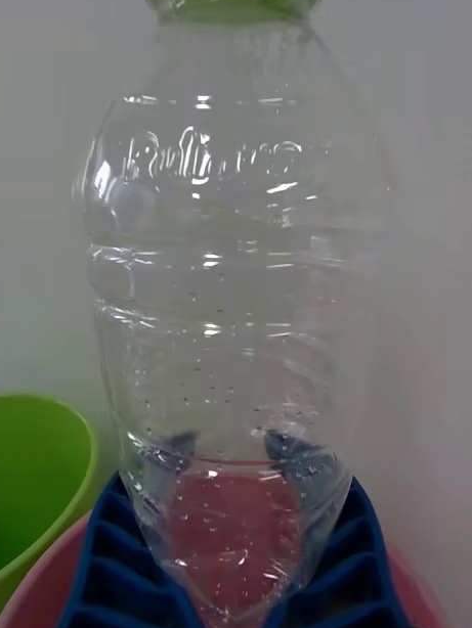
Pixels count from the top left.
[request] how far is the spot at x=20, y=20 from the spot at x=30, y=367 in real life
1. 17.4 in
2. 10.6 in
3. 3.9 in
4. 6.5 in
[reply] 2. 10.6 in
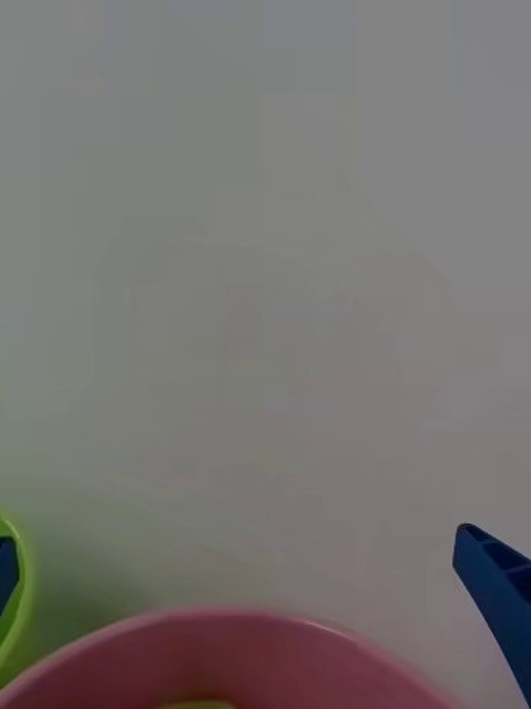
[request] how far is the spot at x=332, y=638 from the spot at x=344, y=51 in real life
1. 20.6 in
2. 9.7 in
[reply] 2. 9.7 in
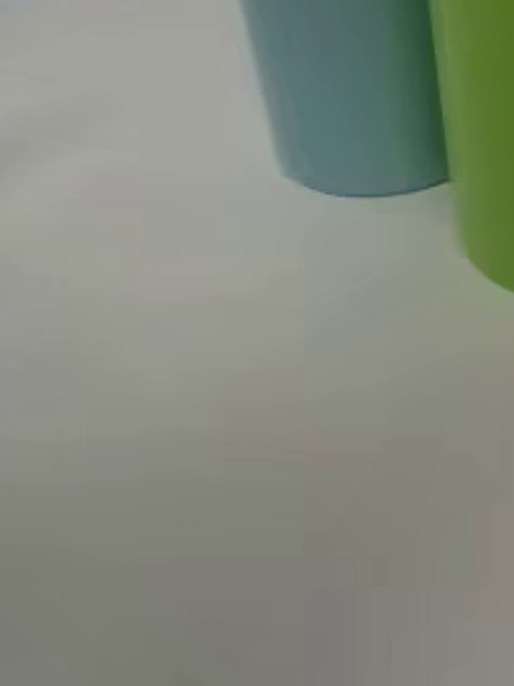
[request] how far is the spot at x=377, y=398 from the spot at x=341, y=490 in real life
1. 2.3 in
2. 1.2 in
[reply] 1. 2.3 in
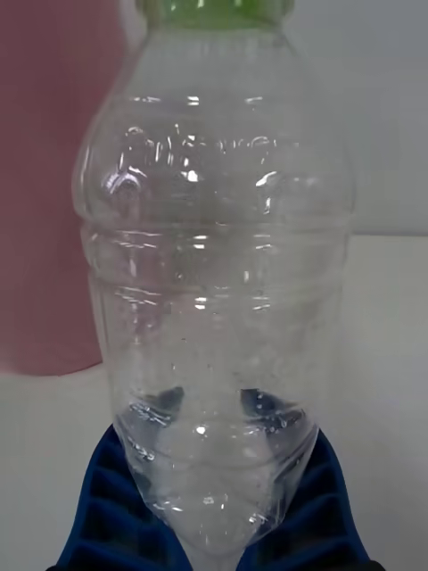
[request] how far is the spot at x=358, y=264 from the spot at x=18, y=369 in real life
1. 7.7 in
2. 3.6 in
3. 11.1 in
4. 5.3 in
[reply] 3. 11.1 in
